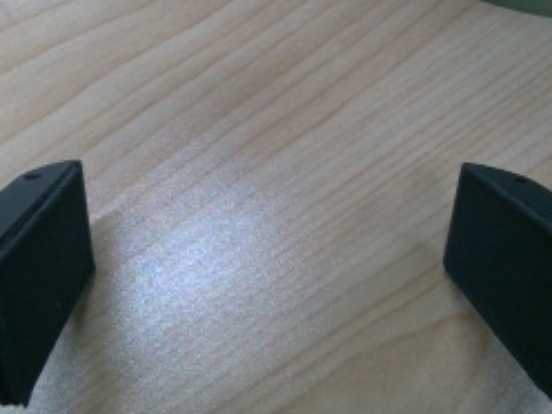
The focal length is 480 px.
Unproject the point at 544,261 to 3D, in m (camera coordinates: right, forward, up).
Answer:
(0.038, 0.071, -0.008)

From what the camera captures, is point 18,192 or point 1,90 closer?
point 18,192

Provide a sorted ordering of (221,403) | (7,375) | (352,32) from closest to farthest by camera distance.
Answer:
(7,375)
(221,403)
(352,32)

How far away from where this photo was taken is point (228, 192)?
0.362 ft

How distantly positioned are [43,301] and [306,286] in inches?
2.06

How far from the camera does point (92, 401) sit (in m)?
0.090

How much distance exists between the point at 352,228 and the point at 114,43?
0.258 ft

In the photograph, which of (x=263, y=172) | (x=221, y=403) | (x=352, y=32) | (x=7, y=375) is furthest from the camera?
(x=352, y=32)

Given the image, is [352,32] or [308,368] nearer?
[308,368]

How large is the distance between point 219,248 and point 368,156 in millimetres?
42

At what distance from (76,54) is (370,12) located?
0.081 m

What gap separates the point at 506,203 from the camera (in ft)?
0.258

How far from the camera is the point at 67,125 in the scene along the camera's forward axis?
11.4 cm

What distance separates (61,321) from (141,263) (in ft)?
0.080

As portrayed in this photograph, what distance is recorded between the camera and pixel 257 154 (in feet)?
0.378

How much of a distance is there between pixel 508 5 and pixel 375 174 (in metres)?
0.070

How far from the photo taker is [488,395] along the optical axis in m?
0.097

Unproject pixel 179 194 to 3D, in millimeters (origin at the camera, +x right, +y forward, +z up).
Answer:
(-22, 109, 3)

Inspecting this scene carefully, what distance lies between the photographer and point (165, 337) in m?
0.096

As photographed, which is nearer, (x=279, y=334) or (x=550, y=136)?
(x=279, y=334)

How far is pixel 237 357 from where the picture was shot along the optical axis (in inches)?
3.76

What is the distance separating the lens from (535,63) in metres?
0.134

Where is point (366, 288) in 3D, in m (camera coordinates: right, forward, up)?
(0.019, 0.104, -0.017)
